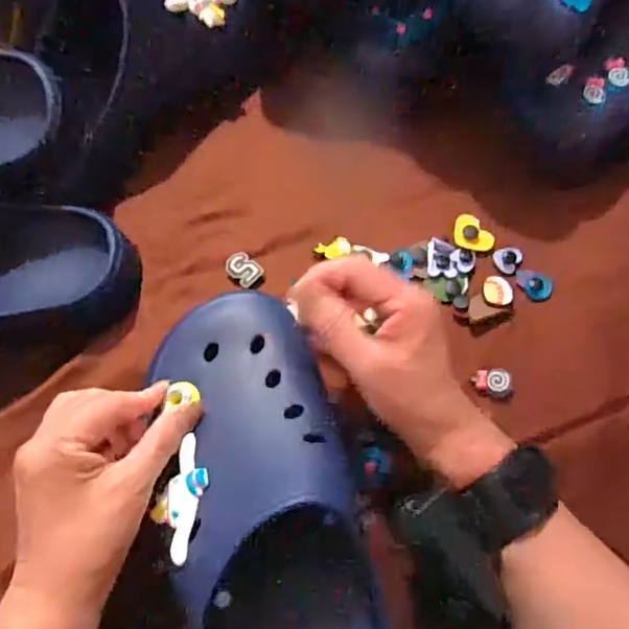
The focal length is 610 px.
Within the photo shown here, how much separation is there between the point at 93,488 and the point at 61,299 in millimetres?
159

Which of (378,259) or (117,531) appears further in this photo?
(378,259)

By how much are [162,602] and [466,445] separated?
184mm

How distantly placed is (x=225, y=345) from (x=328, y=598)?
15.7 cm

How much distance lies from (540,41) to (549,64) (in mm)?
17

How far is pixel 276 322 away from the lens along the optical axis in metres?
0.388

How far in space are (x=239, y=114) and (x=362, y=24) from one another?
123 mm

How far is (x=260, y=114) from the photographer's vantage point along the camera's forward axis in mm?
522

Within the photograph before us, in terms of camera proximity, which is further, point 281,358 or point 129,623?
point 281,358

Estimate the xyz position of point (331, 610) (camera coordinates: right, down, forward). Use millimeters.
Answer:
(10, 164, 339)

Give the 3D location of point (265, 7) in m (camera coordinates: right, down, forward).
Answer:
(-0.039, -0.244, 0.487)

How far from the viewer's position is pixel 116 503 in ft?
1.055

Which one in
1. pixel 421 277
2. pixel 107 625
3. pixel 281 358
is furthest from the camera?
pixel 421 277

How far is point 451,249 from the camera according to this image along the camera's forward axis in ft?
1.462

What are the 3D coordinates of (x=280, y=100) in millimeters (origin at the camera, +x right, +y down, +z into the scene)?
(-29, -181, 520)

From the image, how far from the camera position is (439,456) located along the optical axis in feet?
1.085

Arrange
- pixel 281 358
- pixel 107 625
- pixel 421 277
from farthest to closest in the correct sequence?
1. pixel 421 277
2. pixel 281 358
3. pixel 107 625

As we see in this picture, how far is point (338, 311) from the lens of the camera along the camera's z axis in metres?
0.324

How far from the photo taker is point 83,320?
0.426 m

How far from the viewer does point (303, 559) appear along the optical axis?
34.9 cm

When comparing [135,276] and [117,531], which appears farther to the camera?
[135,276]

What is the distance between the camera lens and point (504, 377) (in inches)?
15.95

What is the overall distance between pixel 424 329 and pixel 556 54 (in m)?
0.245
